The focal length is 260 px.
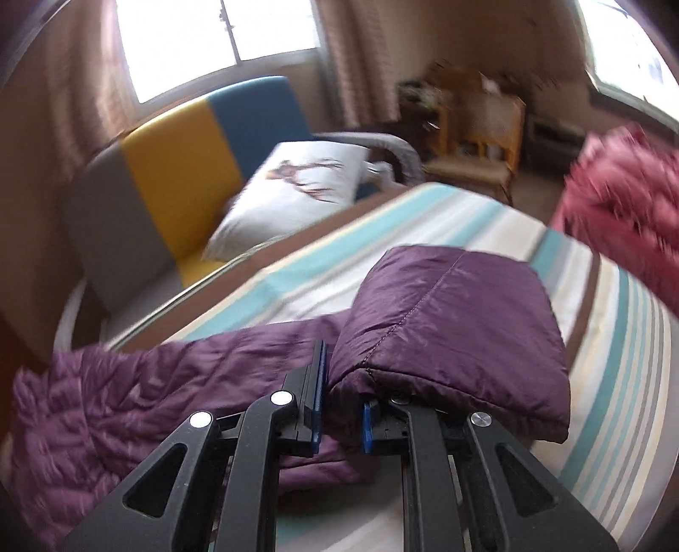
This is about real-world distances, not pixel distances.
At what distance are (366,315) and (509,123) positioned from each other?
128.7cm

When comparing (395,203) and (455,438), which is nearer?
(455,438)

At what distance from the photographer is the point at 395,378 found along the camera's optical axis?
2.91 inches

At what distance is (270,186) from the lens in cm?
59.9

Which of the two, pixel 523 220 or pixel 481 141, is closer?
pixel 523 220

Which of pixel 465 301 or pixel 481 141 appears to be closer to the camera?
pixel 465 301

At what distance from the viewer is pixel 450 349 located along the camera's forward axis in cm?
8.1

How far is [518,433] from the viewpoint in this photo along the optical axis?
0.222ft

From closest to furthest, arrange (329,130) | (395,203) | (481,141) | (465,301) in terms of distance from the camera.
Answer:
(465,301), (395,203), (481,141), (329,130)

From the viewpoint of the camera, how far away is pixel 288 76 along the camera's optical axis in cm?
103.0

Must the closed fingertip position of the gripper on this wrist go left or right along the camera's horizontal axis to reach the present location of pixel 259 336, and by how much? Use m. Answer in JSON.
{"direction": "left", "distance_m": 0.067}

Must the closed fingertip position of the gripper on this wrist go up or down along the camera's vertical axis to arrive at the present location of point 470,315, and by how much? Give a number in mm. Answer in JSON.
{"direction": "up", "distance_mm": 24}

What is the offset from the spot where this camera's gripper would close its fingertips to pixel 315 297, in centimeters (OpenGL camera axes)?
(-2.6, 2.4, -12.2)

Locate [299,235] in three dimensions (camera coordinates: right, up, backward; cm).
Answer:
(-5.4, 6.4, -34.1)

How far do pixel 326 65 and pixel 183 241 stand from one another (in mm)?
1132

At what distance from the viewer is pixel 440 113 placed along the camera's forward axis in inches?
38.90

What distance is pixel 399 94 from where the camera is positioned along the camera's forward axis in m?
1.252

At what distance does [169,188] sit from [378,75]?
114.1 centimetres

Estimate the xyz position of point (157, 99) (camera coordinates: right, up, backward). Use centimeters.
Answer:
(-83.9, 84.4, -75.0)

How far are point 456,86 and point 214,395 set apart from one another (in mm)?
2003

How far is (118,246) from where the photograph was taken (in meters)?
0.669

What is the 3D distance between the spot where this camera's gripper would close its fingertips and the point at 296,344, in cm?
7.0

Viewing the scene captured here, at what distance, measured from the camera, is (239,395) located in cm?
15.8

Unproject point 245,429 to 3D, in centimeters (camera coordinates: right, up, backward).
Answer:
(-2.6, -3.9, -6.0)

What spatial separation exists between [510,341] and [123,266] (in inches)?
41.08

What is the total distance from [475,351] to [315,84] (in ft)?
5.007

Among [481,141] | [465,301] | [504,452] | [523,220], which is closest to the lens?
[504,452]
